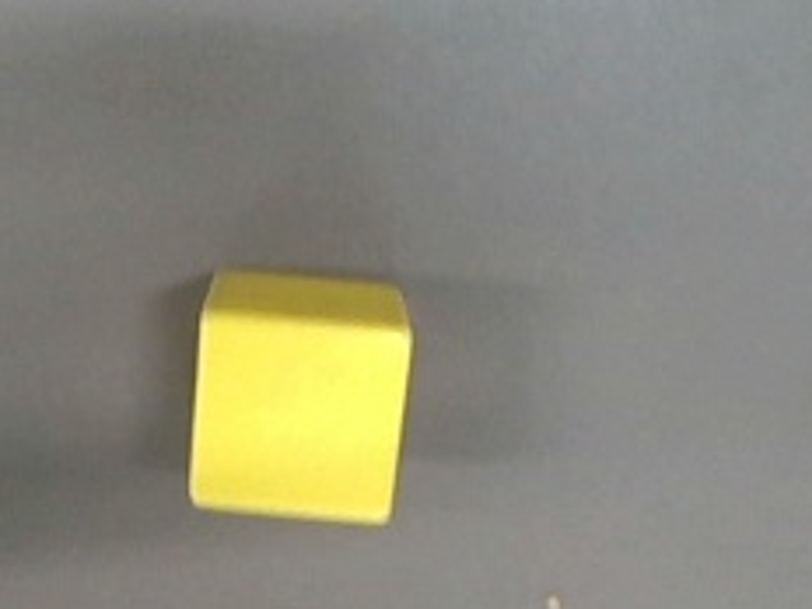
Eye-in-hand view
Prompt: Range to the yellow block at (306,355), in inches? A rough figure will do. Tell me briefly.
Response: The camera is separated from the yellow block at (306,355) by 13 inches.

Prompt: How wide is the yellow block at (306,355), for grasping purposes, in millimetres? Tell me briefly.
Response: In reality, the yellow block at (306,355) is 49 millimetres wide.

